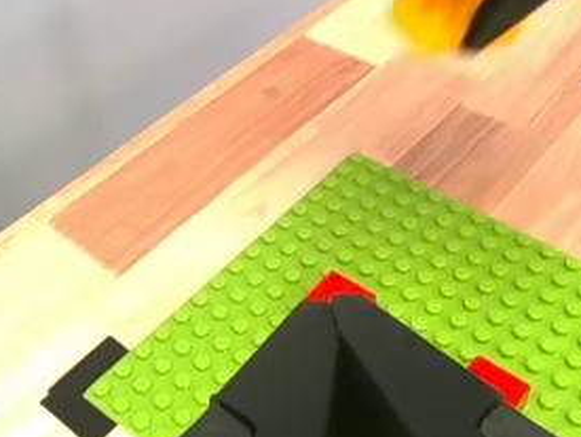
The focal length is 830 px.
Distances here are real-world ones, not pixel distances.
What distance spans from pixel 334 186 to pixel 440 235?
8.1 cm

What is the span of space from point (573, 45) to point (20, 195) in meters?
0.871

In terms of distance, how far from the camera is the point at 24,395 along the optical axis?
461 mm

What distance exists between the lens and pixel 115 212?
561 mm

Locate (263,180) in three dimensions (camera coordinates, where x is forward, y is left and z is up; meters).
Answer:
(0.580, 0.020, 0.027)

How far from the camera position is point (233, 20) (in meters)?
1.472

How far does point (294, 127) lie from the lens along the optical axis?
0.622m

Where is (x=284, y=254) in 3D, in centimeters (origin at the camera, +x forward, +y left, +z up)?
(52.9, 0.5, -2.2)

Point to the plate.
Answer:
(577,307)

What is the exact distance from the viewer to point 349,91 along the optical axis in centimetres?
65.0

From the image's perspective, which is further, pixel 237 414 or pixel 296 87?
pixel 296 87

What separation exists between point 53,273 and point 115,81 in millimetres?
838

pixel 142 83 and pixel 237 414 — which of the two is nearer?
pixel 237 414

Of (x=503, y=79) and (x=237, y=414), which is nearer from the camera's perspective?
(x=237, y=414)

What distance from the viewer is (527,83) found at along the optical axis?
0.652 m

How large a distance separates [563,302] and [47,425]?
0.301 metres

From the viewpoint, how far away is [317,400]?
0.249 feet

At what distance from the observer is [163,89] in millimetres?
1411
